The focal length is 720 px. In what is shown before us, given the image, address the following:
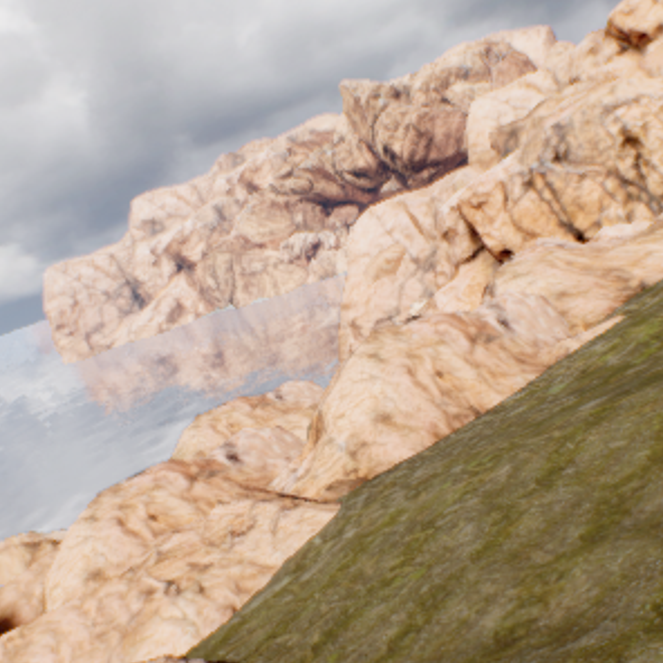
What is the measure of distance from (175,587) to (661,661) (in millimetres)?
20090

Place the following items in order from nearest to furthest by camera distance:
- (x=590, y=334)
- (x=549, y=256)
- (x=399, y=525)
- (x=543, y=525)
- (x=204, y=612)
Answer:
(x=543, y=525) → (x=399, y=525) → (x=204, y=612) → (x=590, y=334) → (x=549, y=256)

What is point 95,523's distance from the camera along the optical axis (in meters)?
33.5

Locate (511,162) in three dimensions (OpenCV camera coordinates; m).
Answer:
(18.08, -16.44, 74.35)

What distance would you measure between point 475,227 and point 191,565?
58471 millimetres

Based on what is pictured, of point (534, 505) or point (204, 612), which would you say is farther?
point (204, 612)

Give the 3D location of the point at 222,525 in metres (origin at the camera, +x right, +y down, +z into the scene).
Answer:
(-4.29, 7.76, 27.54)

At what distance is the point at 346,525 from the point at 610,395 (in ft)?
32.6

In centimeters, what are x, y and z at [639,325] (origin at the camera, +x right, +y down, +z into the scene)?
(1399, -5, 3289)

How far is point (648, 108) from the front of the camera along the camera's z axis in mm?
67209

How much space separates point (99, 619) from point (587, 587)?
19.4 metres

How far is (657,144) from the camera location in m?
66.7

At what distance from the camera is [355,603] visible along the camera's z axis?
58.2 ft

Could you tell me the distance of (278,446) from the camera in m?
42.5

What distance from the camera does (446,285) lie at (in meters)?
79.9

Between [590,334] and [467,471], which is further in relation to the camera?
[590,334]

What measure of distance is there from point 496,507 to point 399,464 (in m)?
13.1

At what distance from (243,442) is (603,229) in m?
37.3

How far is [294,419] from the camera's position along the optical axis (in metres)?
59.3

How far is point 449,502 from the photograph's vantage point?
2031cm

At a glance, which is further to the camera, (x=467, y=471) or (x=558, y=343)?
(x=558, y=343)

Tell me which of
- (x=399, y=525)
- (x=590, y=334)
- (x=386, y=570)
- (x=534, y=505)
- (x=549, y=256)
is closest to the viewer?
(x=534, y=505)

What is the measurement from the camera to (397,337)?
37.3m
